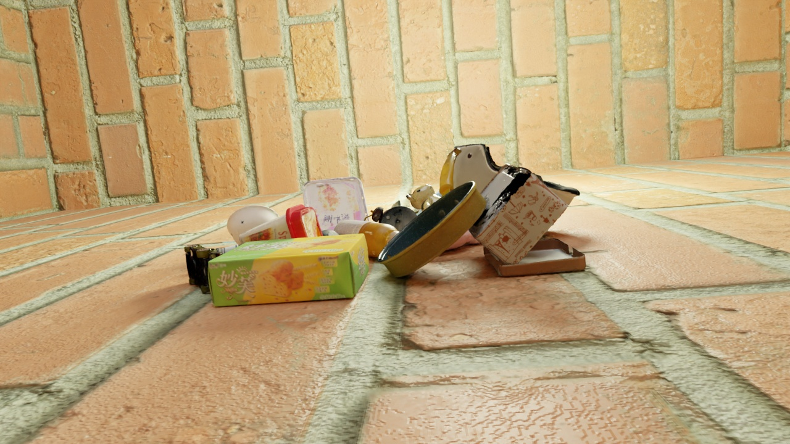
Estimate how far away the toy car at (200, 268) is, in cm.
94.3
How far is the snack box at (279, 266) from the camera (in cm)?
86.5
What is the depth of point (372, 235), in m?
1.036
